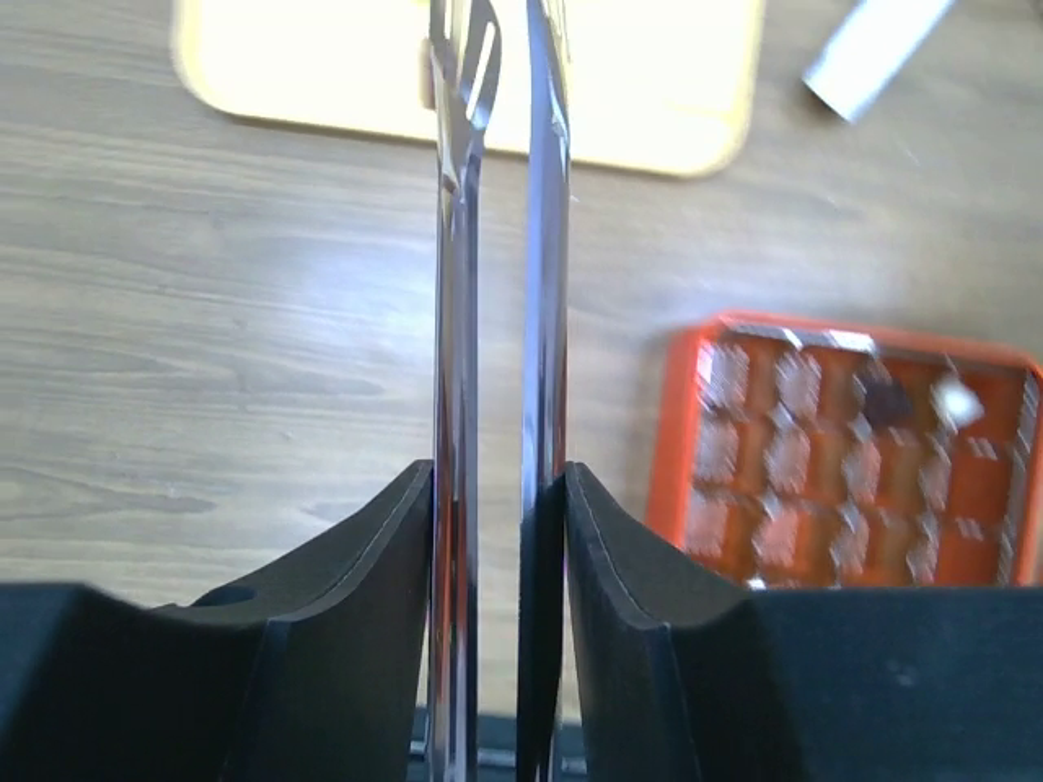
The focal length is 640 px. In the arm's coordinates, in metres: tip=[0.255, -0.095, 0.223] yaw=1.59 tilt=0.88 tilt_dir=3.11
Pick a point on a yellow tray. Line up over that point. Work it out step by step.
Yellow tray: pixel (664, 69)
Going straight down, the gripper lands at: (492, 433)
Error right in the picture: about 0.097 m
Error up in the picture: about 0.205 m
Picture right, in the arm's axes = (cos(yaw), sin(yaw)) = (cos(1.59), sin(1.59)) = (-0.019, 1.000)
Picture up, in the arm's axes = (-sin(yaw), cos(yaw)) = (-1.000, -0.019)
Move = error right * picture right + error up * picture up = 0.097 * (-0.019, 1.000) + 0.205 * (-1.000, -0.019) = (-0.207, 0.093) m
Target = tip + move = (0.255, -0.095) + (-0.207, 0.093) = (0.048, -0.002) m
Distance to move = sqrt((-0.207)^2 + 0.093^2) = 0.227 m
Lined up to begin with (within 0.02 m)? 0.227 >= 0.02, so no
